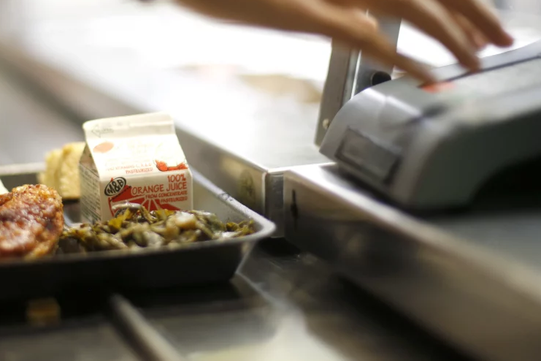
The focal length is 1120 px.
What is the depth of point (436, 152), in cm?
65.2
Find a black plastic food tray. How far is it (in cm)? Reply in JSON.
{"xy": [72, 265], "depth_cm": 67.6}
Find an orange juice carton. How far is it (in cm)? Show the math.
Pixel: (133, 166)
Edges: (79, 173), (185, 159)
Apparent span = √((185 − 79)² + (173 − 159)²) = 107 px
Physical span ≈ 7.5 cm
Distance = focal length × physical span ÷ apparent span = 1120 × 7.5 ÷ 107 = 78.5 cm
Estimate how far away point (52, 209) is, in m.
0.729
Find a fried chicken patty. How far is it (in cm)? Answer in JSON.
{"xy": [1, 229], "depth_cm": 69.6}
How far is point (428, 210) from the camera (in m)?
0.667
